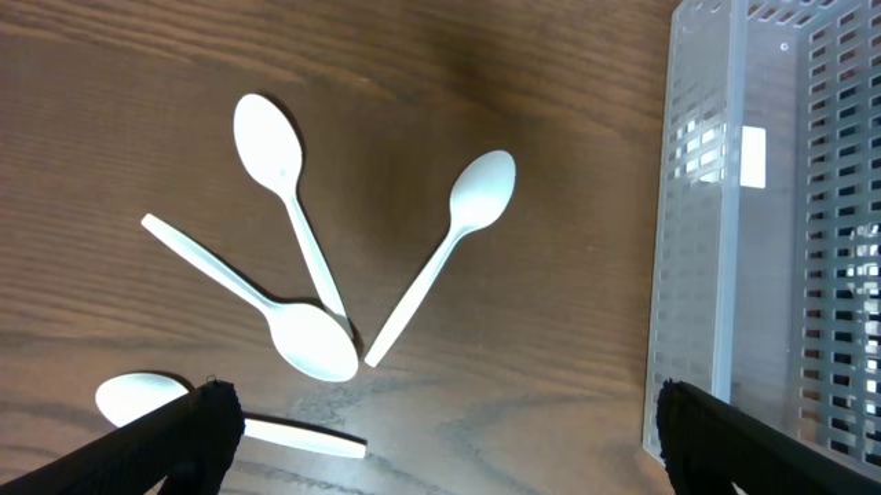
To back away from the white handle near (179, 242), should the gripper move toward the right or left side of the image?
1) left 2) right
2
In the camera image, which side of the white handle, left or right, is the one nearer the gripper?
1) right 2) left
1
